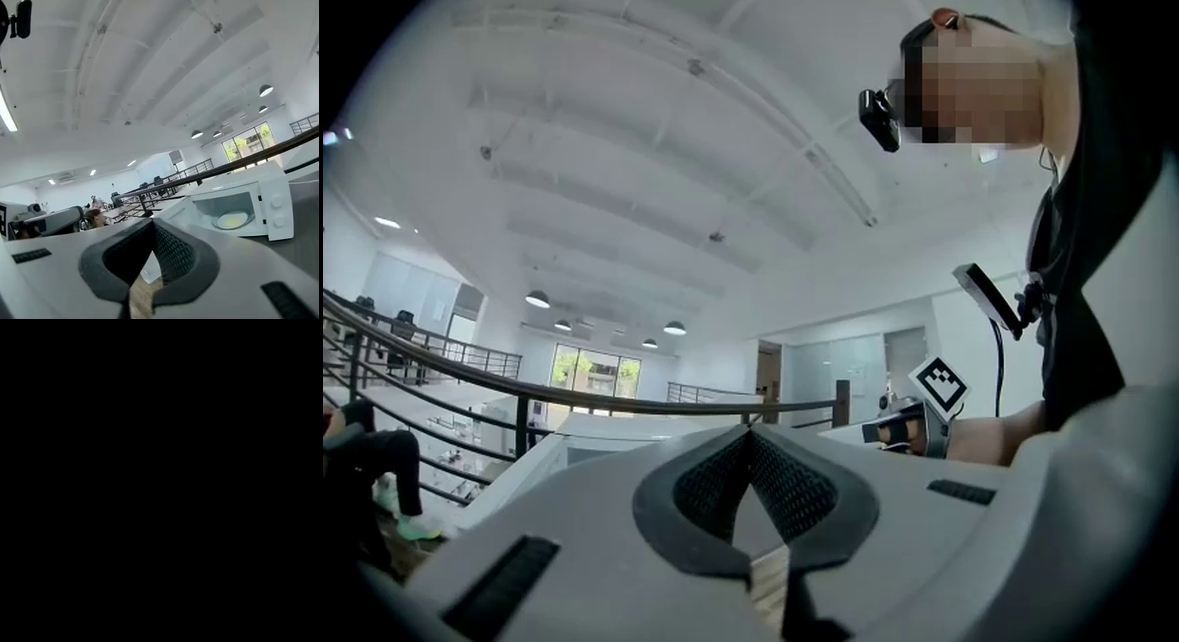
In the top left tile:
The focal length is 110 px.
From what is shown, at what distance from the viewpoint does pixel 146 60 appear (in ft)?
6.848

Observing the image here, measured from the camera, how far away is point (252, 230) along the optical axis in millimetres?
344

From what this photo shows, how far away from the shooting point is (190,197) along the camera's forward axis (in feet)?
1.795

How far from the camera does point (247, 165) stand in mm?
1019

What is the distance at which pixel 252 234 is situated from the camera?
34.3 centimetres

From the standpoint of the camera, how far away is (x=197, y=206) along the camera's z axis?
0.571 m
